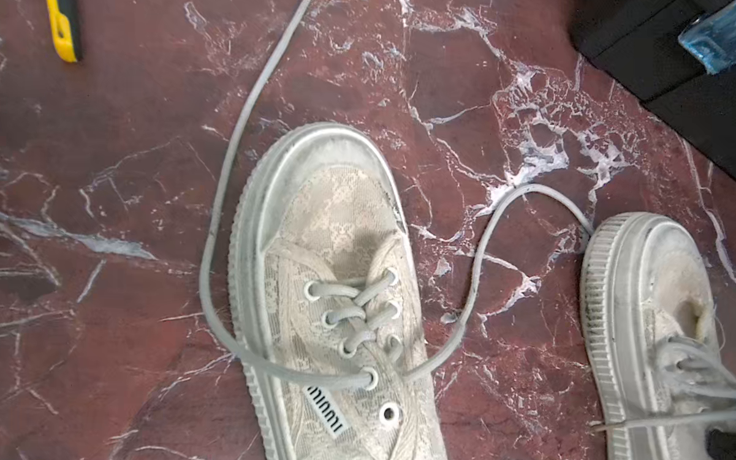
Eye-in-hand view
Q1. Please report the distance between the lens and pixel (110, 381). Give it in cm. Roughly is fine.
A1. around 19 cm

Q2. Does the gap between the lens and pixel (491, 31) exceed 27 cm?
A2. yes

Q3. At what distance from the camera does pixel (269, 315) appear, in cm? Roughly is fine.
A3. around 19 cm

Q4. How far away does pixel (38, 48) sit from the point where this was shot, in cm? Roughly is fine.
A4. around 22 cm

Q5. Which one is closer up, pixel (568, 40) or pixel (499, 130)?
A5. pixel (499, 130)

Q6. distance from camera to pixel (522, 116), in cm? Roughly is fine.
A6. around 34 cm

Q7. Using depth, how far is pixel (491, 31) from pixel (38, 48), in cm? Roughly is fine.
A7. around 31 cm

